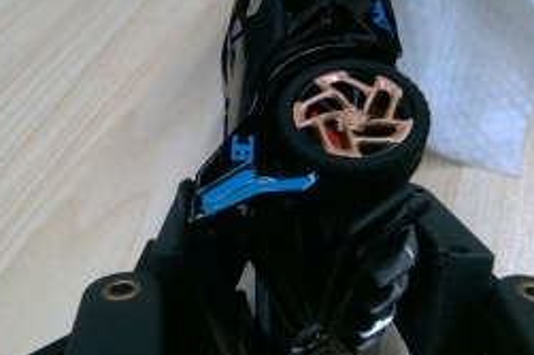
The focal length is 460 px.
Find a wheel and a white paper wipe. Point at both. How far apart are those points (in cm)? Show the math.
Wheel: pixel (352, 109), depth: about 7.4 cm
White paper wipe: pixel (464, 54), depth: about 15.2 cm
Gap in the image plane: about 6.1 cm
Depth gap = 15.2 - 7.4 = 7.8 cm
Straight-line distance = sqrt(gap in the image plane^2 + depth gap^2) = sqrt(6.1^2 + 7.8^2) = 9.9 cm
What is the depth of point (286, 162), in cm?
7.3
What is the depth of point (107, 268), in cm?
13.0
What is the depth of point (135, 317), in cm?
6.3
